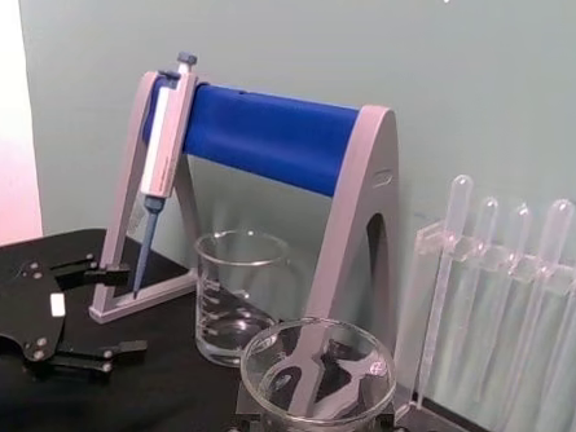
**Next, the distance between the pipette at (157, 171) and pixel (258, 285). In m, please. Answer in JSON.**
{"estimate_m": 0.145}

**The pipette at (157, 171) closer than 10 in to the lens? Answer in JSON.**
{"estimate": false}

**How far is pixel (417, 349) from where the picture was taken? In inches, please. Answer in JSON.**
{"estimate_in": 17.3}

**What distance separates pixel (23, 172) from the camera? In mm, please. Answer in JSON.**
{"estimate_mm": 1008}

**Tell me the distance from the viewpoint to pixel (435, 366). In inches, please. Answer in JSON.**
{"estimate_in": 18.6}

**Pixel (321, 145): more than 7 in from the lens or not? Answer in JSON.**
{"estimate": true}

